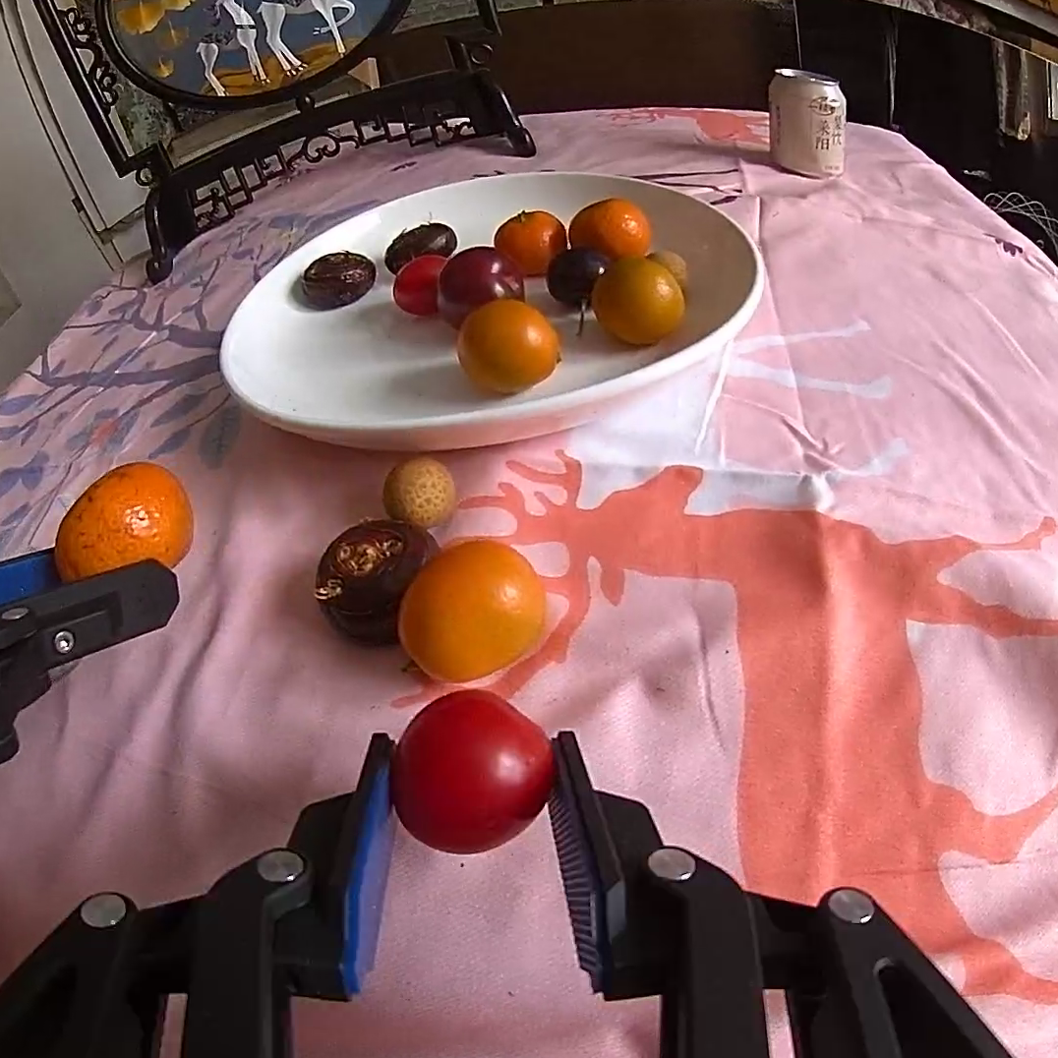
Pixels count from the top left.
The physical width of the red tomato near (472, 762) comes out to 28 mm.
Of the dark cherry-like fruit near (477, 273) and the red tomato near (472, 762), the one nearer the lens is the red tomato.
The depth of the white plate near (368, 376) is 256 mm.
